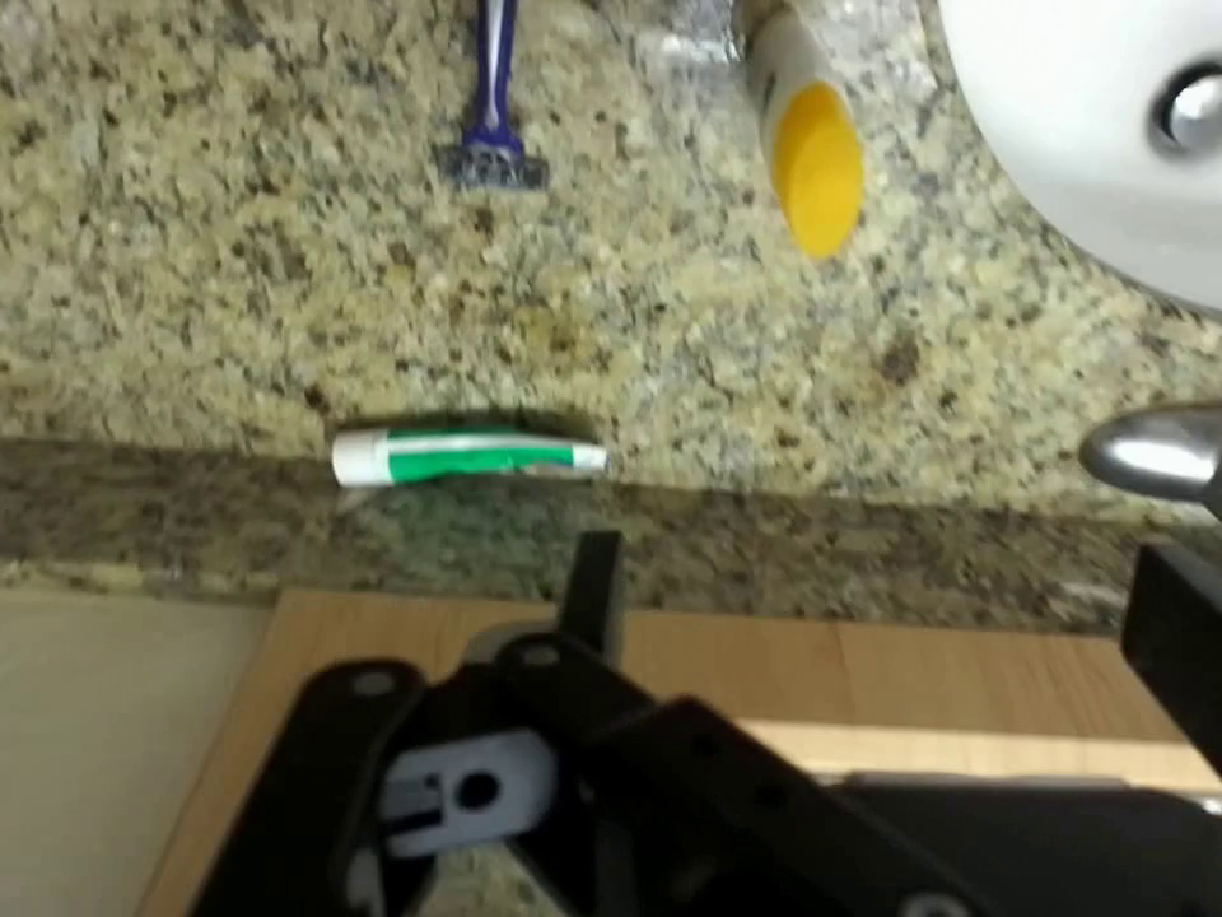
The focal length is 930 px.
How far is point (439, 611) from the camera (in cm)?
36.5
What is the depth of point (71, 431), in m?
0.417
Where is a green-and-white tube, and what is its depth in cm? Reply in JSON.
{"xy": [470, 456], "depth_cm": 40.7}
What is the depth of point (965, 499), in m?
0.452
